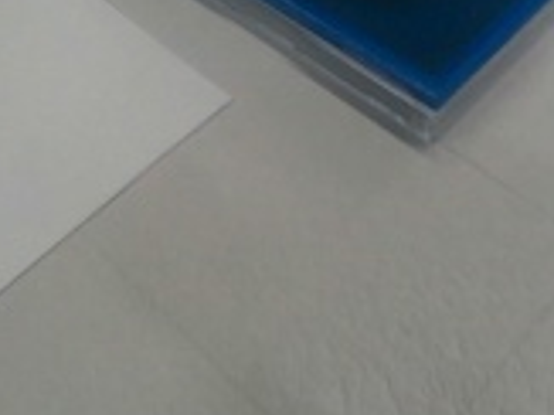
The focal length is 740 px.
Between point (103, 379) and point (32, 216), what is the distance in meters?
0.06

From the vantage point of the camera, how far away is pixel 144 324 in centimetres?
19.7

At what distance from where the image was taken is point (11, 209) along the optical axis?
21.8 centimetres

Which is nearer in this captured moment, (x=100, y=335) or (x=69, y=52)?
(x=100, y=335)

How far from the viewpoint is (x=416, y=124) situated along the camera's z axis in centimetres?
21.6

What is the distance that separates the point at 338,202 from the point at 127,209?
0.06 meters

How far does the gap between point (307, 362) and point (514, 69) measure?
0.370 feet

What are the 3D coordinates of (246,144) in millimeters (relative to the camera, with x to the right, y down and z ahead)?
(-9, -19, 223)

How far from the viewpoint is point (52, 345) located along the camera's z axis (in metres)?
0.20

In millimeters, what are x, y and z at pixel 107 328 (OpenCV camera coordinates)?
(-46, 32, 197)

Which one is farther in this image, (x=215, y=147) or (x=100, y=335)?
(x=215, y=147)

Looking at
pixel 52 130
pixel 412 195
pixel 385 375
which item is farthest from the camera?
pixel 52 130

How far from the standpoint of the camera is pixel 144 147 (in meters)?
0.23

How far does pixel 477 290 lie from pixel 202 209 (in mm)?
78

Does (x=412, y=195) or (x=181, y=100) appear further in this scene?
(x=181, y=100)

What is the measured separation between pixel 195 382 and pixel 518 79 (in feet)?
0.43

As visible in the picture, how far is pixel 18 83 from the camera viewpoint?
0.24 metres

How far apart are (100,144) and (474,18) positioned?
0.12 metres

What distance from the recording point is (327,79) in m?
0.23

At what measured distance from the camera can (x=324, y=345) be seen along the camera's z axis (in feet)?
0.62

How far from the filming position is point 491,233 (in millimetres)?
203

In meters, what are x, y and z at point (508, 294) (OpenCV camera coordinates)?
(0.059, 0.022, 0.194)

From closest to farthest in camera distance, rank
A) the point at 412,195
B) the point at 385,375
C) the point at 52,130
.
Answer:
the point at 385,375, the point at 412,195, the point at 52,130
